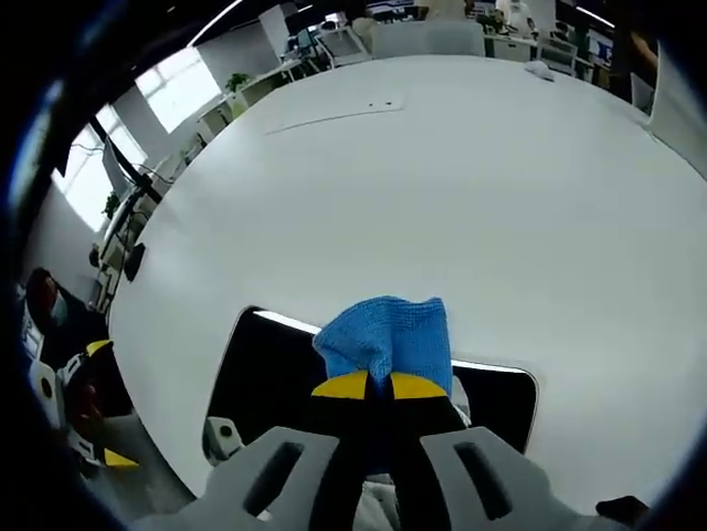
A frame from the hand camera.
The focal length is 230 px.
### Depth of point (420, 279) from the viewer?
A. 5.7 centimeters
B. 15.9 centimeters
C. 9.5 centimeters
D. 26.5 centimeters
B. 15.9 centimeters

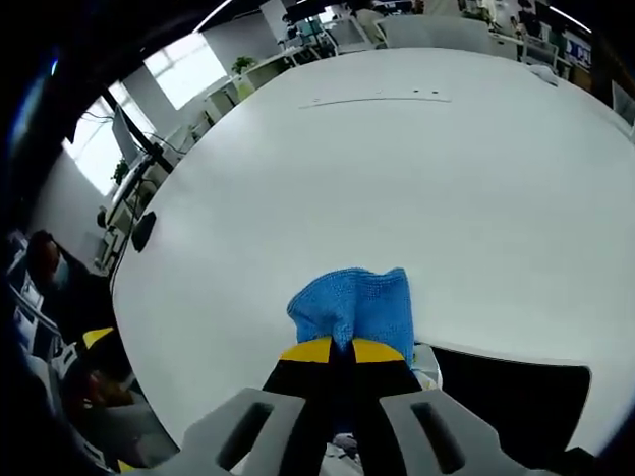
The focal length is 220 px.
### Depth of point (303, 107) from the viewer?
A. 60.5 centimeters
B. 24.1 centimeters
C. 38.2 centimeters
C. 38.2 centimeters

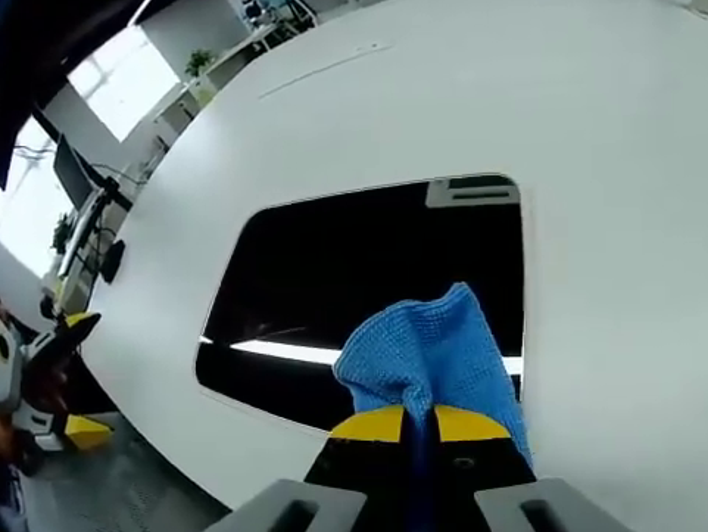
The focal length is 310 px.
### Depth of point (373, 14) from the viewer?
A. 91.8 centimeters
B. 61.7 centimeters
B. 61.7 centimeters

